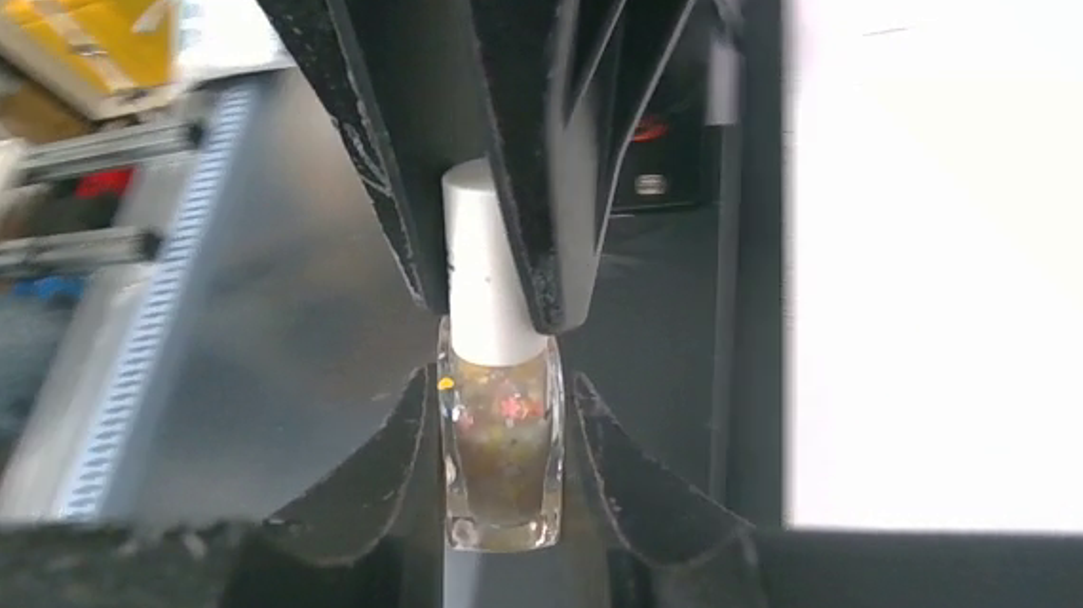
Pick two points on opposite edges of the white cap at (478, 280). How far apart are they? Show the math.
True size ≈ 3.2 cm
Endpoints: (444, 177), (507, 365)
Size in pixels = √((507 − 444)² + (365 − 177)²) = 198 px
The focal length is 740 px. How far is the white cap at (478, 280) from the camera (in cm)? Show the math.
Distance from the camera = focal length × true size / size in pixels = 740 × 3.2 / 198 = 12.0 cm
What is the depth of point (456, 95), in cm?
10.2
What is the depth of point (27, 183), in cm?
81.4
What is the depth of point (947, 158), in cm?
42.3
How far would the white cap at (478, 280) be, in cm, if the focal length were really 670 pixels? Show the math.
Distance from the camera = focal length × true size / size in pixels = 670 × 3.2 / 198 = 10.8 cm
